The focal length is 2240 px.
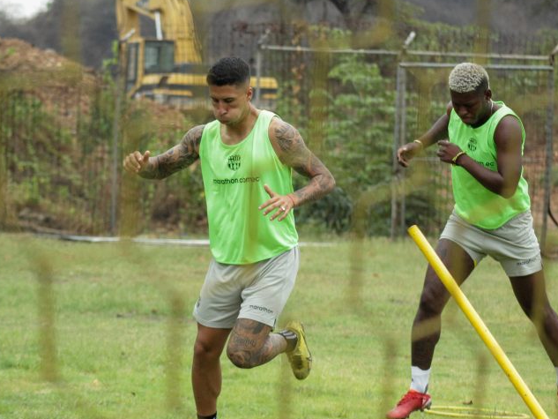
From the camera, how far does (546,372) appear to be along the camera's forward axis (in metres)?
13.0

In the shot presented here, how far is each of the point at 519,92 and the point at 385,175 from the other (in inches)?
107

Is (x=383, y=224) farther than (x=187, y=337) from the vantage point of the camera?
Yes

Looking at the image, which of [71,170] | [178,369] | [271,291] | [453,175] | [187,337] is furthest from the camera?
[71,170]

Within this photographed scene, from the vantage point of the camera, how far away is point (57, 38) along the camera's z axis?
34.0 feet

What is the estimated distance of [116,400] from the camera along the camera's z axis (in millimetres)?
10910

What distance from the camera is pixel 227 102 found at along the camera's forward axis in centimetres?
854

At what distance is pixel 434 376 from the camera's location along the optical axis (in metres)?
12.9

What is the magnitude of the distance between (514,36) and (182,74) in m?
6.93

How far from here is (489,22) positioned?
10372 mm

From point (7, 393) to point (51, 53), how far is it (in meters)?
5.66

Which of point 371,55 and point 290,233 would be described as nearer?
point 290,233

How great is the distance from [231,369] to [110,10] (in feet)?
8.20

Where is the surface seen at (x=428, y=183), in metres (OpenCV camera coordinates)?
(1.84, -0.31, 27.51)

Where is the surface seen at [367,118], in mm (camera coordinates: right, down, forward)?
(1084, -1117, 27599)

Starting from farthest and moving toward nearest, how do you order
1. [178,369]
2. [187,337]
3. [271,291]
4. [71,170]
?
[71,170]
[187,337]
[178,369]
[271,291]

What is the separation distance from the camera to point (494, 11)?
11.8 meters

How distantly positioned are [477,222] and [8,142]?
1247 centimetres

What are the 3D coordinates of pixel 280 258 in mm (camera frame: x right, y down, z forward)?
(7, 194, 8804)

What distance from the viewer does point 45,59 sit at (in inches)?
573

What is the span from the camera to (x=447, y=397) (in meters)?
11.7

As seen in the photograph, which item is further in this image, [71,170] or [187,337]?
[71,170]

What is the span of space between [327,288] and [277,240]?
10.6 metres
